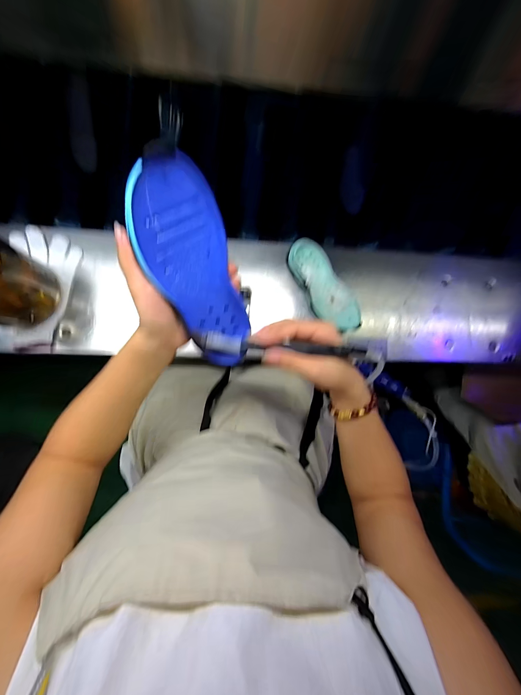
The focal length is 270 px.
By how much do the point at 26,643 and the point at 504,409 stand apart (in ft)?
3.231

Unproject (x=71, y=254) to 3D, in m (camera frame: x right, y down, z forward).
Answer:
(-0.366, -0.181, 0.529)

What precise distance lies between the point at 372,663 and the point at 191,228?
32.4 cm

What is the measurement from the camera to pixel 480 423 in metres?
0.689

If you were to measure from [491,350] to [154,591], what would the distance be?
760mm

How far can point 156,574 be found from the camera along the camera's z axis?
15.9 centimetres

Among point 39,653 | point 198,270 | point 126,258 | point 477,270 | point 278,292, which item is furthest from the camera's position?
point 477,270

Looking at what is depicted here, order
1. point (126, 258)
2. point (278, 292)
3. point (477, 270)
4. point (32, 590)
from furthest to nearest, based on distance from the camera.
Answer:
point (477, 270)
point (278, 292)
point (126, 258)
point (32, 590)

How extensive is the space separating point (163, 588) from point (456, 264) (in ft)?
2.545

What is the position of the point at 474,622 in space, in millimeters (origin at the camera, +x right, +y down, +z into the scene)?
(153, 197, 195)

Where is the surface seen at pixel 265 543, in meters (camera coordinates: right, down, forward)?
(0.004, 0.136, 0.190)

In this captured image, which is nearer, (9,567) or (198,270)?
(9,567)

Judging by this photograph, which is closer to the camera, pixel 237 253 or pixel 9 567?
pixel 9 567

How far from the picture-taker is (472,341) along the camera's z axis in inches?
23.90

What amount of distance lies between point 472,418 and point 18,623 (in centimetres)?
88.8

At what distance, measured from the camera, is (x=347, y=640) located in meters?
0.149

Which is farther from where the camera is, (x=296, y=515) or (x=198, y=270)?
(x=198, y=270)

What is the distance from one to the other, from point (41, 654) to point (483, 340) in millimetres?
796

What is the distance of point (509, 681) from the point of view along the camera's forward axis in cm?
16.6

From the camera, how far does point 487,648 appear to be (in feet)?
0.595

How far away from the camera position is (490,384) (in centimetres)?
76.2

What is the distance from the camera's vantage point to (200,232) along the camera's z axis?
25.8 centimetres

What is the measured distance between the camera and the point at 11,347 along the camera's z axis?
49.7 centimetres
